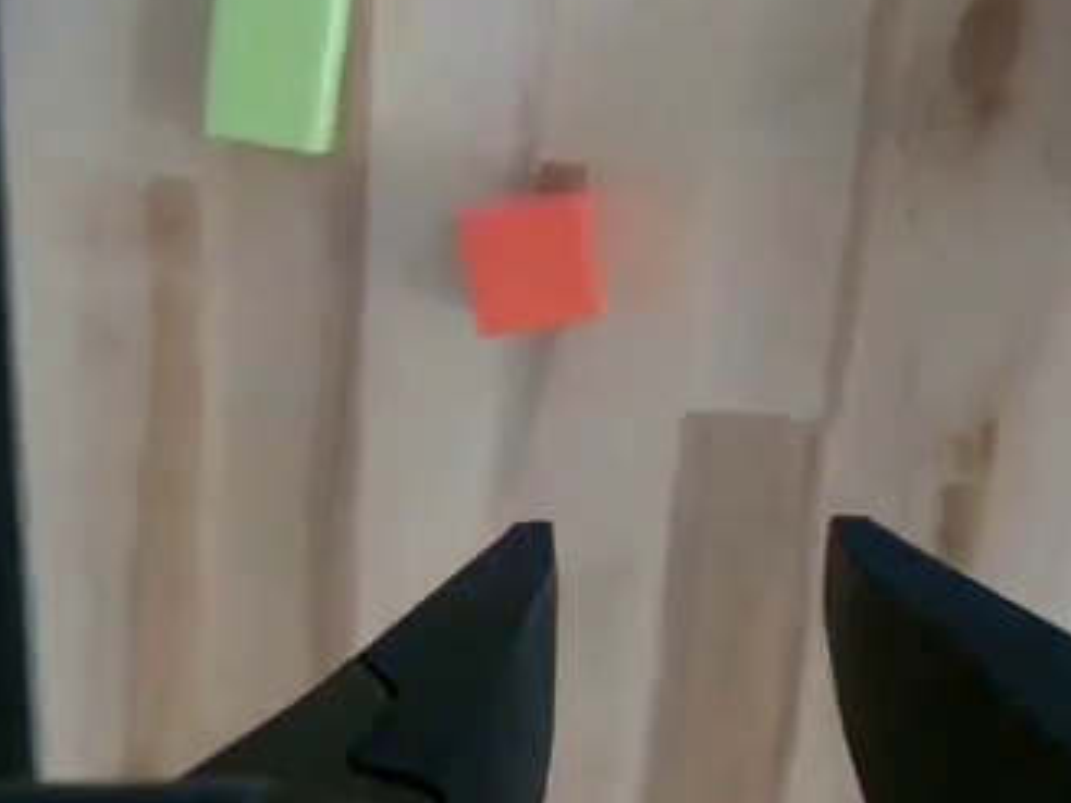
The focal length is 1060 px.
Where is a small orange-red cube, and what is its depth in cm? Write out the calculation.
Pixel: (527, 236)
Endpoints: (523, 198), (539, 331)
Size in pixels = √((539 - 523)² + (331 - 198)²) = 134 px
Physical size ≈ 3.2 cm
Depth = focal length · physical size / size in pixels = 1060 · 3.2 / 134 = 25.3 cm
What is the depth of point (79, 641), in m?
0.308
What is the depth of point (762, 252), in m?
0.278
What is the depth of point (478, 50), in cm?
26.5
